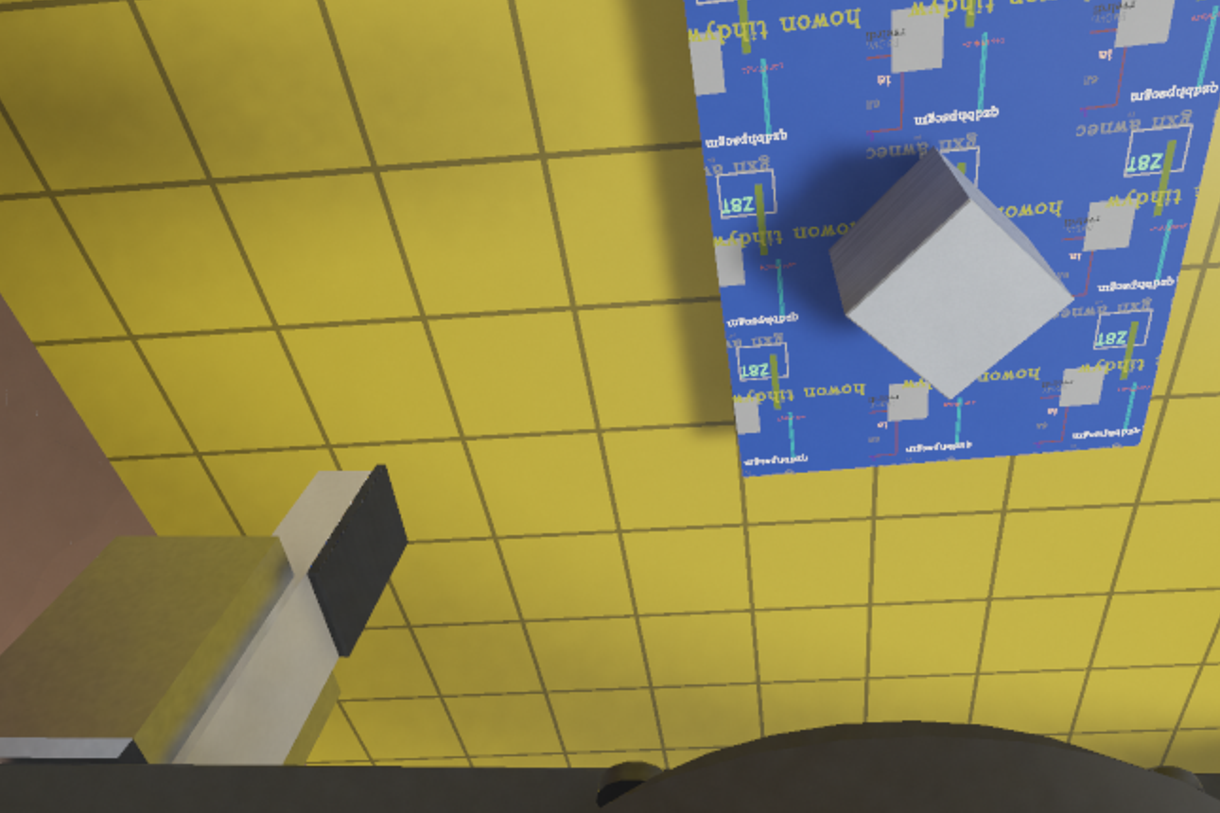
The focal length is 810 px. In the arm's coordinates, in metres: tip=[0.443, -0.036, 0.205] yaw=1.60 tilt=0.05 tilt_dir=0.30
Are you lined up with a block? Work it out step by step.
Block: at (944, 276)
Spot straight below the gripper: (768, 140)
Offset right in the image ≈ 0.043 m
Offset up in the image ≈ -0.022 m
Image right, in the arm's axes = (cos(yaw), sin(yaw)) = (cos(1.60), sin(1.60)) = (-0.029, 1.000)
Image up, in the arm's axes = (-sin(yaw), cos(yaw)) = (-1.000, -0.029)
Move = offset right × image right + offset up × image up = 0.043 × (-0.029, 1.000) + (-0.022) × (-1.000, -0.029) = (0.021, 0.044) m
Target = tip + move = (0.443, -0.036) + (0.021, 0.044) = (0.464, 0.008) m
Length of the move = √(0.021² + 0.044²) = 0.049 m
Lined up (within 0.02 m)? 0.049 ≥ 0.02, so no
